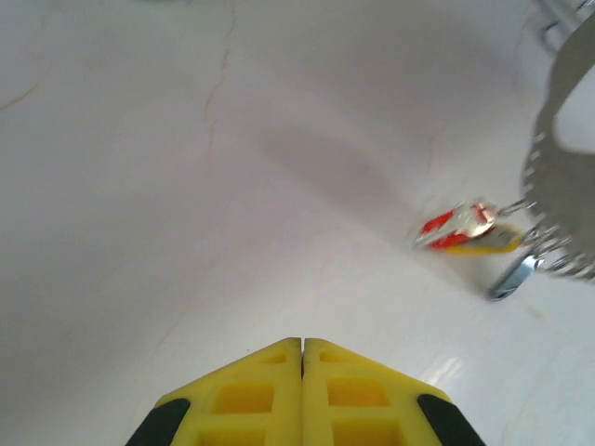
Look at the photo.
Give an estimate of the distance between the point at (336, 245) and the point at (125, 104).
a) 34.1 centimetres b) 16.3 centimetres
b) 16.3 centimetres

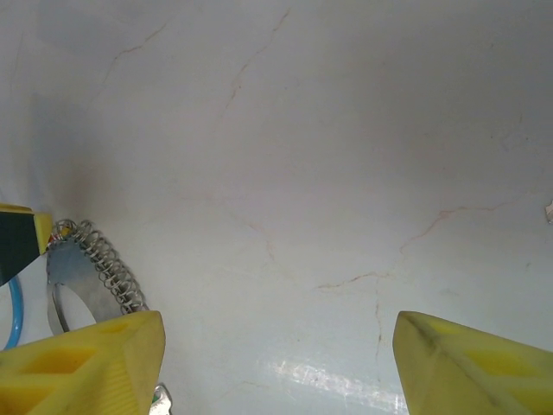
Give an estimate of the distance between the point at (248, 21) and the point at (289, 277).
a) 18.5 centimetres b) 13.0 centimetres c) 9.1 centimetres d) 6.3 centimetres
a) 18.5 centimetres

